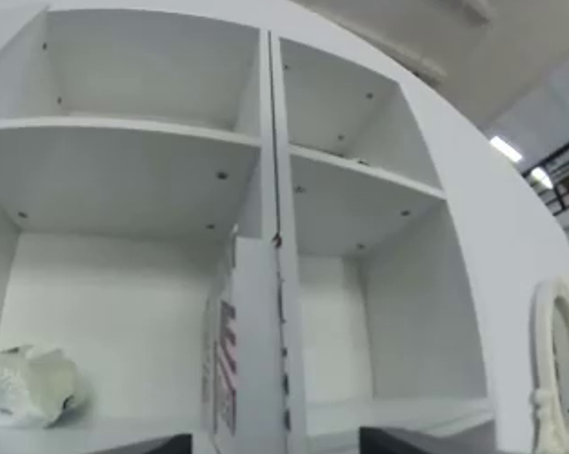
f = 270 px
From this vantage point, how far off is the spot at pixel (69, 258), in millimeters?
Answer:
376 millimeters
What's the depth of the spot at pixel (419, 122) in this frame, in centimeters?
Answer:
47.0 centimeters
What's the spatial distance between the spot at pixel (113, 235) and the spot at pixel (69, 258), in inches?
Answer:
3.3 inches
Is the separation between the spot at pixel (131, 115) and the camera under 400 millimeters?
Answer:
No
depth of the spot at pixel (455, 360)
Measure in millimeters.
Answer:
309 millimeters
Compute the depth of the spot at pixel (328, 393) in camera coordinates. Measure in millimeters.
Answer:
409 millimeters
